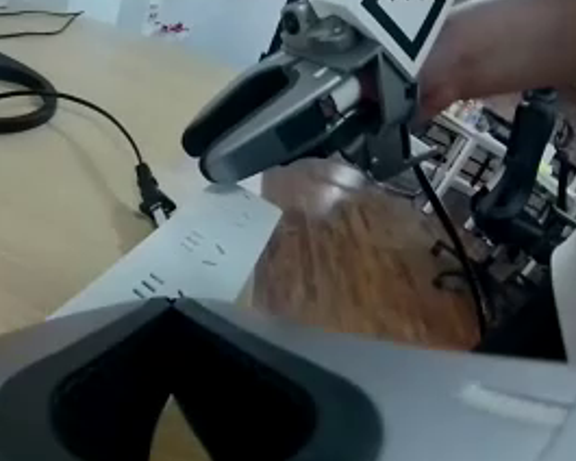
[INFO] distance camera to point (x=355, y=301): 1.5 meters
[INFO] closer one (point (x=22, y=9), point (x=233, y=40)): Point (x=22, y=9)
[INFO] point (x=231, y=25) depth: 3.4 meters
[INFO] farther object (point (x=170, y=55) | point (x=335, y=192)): Point (x=335, y=192)
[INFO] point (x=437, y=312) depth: 1.8 meters
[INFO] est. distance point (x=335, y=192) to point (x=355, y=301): 0.9 meters
